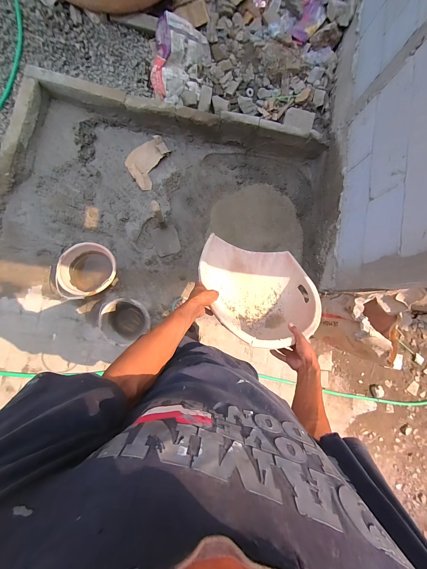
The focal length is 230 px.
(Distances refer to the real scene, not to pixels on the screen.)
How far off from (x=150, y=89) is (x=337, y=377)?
2347 mm

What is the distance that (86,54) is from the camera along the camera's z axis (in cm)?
156.7

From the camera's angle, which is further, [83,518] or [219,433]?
[219,433]

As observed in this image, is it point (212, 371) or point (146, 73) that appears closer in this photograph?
point (212, 371)

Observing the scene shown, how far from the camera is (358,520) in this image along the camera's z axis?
196 mm

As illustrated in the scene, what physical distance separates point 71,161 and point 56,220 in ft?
1.454

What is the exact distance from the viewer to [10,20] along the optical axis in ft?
4.824

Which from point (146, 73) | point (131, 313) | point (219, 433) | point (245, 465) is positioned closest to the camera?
point (245, 465)

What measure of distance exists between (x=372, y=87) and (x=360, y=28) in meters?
0.644

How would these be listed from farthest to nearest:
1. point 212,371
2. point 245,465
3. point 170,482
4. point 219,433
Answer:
point 212,371 > point 219,433 > point 245,465 > point 170,482

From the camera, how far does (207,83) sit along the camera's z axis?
1.705 meters

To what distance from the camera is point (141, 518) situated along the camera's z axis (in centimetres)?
14.8

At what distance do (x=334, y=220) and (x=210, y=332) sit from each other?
1.050m

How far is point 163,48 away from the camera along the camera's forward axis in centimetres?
159.6

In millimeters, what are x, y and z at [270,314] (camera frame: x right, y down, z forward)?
(210, 110, 867)

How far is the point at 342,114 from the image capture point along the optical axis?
1554mm

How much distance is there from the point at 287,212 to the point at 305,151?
45.2 cm

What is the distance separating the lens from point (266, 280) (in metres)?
0.920

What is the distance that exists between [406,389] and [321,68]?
8.036 ft

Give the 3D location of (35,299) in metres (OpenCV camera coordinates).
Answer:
(-1.062, 0.087, 1.393)

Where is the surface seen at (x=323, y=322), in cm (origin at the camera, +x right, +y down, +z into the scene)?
(58.0, 19.9, 123.4)

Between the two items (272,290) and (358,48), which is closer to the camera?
(272,290)

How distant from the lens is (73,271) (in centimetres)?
132.8
